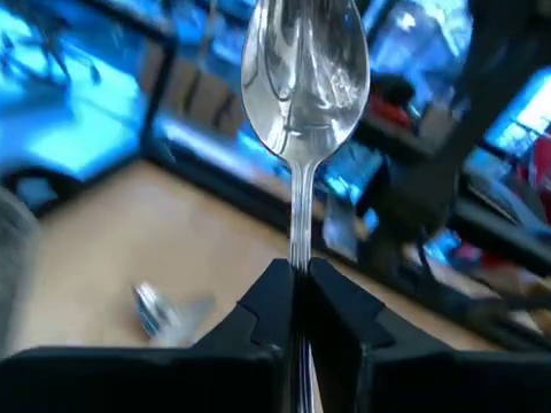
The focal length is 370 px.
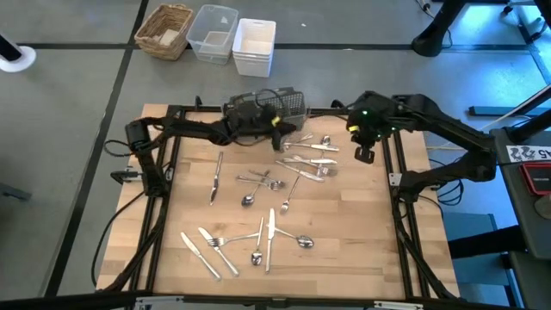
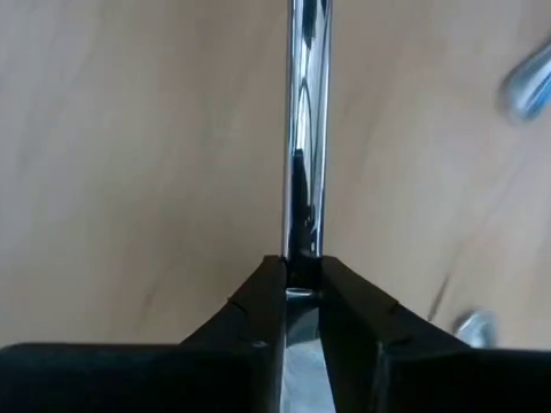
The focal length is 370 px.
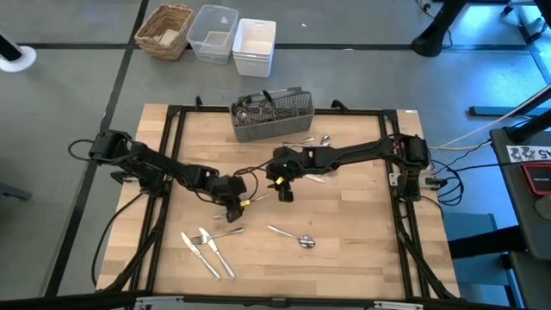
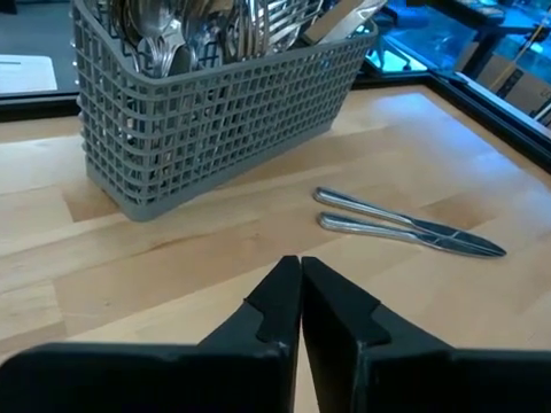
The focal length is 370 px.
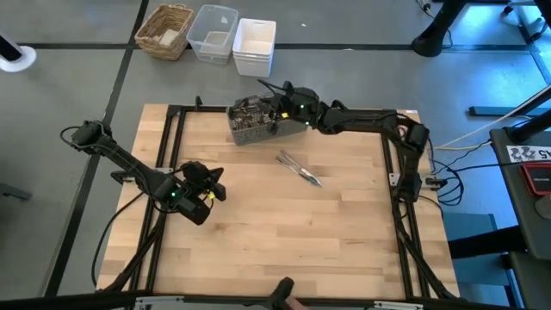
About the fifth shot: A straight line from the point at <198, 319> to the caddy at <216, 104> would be 0.16 m long.
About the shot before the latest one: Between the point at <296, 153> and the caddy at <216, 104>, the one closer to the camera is the caddy at <216, 104>.
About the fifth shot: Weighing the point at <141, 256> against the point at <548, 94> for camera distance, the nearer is the point at <141, 256>.
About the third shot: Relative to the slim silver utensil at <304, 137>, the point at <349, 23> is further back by 0.04 m.
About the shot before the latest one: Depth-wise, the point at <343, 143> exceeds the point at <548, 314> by 0.12 m.
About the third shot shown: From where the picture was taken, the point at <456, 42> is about 0.15 m away.
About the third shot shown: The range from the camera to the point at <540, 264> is 0.16 m.
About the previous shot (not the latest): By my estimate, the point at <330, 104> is 0.45 m from the camera.
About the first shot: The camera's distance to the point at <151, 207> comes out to 0.45 m.
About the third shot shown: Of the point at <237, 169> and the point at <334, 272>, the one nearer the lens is the point at <334, 272>.
